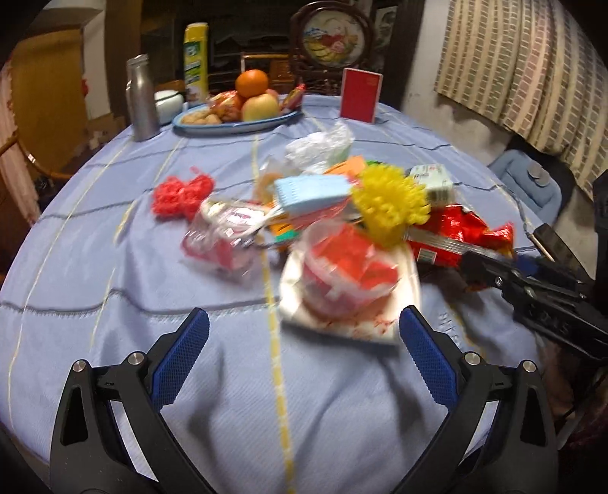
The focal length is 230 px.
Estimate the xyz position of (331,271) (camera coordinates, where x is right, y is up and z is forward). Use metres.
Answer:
(0.012, -0.012, 0.103)

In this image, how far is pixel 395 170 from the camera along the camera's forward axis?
0.386 ft

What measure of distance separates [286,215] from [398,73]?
6.449 ft

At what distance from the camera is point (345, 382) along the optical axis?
12.1 centimetres

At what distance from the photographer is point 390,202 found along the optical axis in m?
0.12

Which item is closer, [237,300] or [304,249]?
[304,249]

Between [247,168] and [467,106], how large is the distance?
1.39m

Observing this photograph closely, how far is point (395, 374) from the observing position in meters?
0.13

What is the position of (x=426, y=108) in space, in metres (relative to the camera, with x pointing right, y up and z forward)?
(0.904, 0.998, 1.356)

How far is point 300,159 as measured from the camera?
0.23 meters

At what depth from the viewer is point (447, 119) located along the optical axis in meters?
1.19

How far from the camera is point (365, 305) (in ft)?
0.37

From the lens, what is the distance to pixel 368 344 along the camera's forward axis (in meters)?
0.14

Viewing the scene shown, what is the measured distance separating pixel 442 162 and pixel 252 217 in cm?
43.7

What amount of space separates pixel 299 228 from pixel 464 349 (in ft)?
0.52

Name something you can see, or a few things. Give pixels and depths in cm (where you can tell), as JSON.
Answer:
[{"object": "metal bottle", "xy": [140, 102], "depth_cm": 34.8}, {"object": "yellow foam net", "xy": [391, 206]}, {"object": "red snack bag", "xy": [455, 232], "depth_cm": 16.5}, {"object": "yellow carton", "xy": [196, 61], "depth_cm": 45.1}, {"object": "red foam net", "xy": [178, 193]}, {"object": "fruit plate", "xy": [235, 125], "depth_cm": 39.0}]

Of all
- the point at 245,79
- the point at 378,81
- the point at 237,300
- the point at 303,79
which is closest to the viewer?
the point at 237,300

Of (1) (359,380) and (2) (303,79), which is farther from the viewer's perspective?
(2) (303,79)
